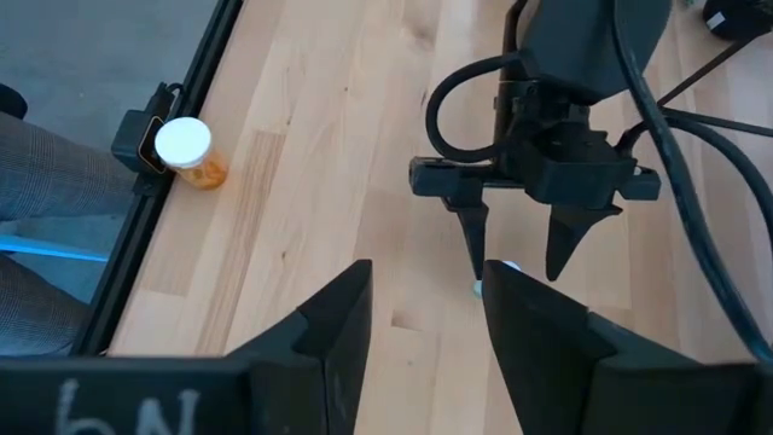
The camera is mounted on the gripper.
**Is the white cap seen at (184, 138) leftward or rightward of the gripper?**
Left.

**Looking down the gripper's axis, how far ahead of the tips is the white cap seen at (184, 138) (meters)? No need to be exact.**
0.24 m.

